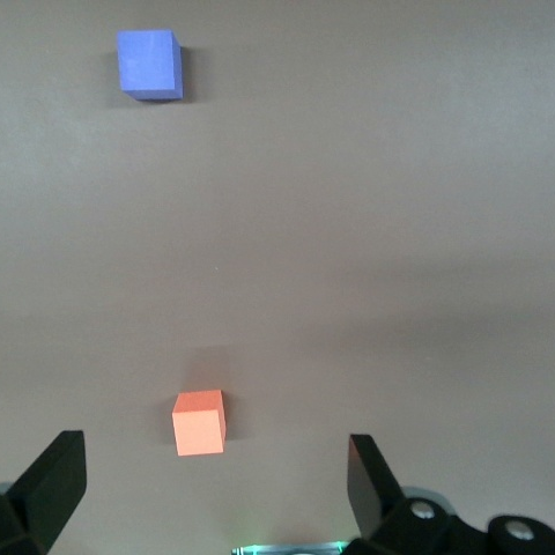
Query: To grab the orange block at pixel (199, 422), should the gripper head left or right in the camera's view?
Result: left
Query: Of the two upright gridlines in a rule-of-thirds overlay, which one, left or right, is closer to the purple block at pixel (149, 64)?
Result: left
